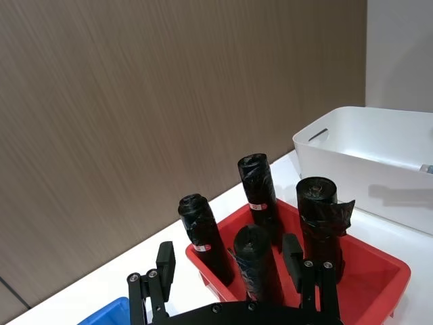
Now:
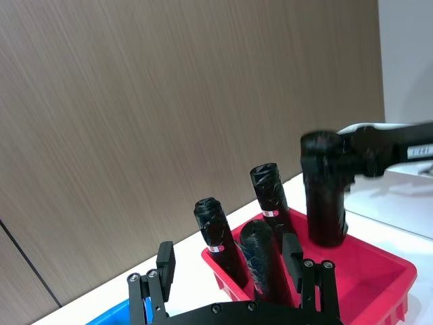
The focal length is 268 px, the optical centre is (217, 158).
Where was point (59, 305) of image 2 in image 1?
[28, 306]
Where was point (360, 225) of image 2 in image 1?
hidden
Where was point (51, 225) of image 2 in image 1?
[11, 224]
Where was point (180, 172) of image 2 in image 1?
[158, 159]
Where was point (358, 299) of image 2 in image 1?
[347, 295]
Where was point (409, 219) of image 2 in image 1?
[396, 210]
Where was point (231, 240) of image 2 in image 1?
[218, 237]
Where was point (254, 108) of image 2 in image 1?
[237, 88]
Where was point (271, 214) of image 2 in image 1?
[259, 207]
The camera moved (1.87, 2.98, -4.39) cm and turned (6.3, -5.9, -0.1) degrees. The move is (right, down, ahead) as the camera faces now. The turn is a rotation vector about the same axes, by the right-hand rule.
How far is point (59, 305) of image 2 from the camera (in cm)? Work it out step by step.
Match in image 1: (28, 306)
Lens distortion: small
With the camera's turn undone = (28, 306) rotated by (-6.3, 5.9, 0.1) degrees = (55, 335)
Disparity in y = 335 - 305 = 30 px
Pixels from centre = 335 - 158 = 177 px
Depth = (focal length · move down - pixels from centre · move ahead) / disparity = (268 · 2.98 - 177 · (-4.39)) / 30 = (798.64 - (-777.03)) / 30 = 1575.67 / 30 = 52.5 cm
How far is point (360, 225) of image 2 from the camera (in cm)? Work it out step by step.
Match in image 1: hidden, so can't triangulate
Estimated depth ≈ 49.0 cm
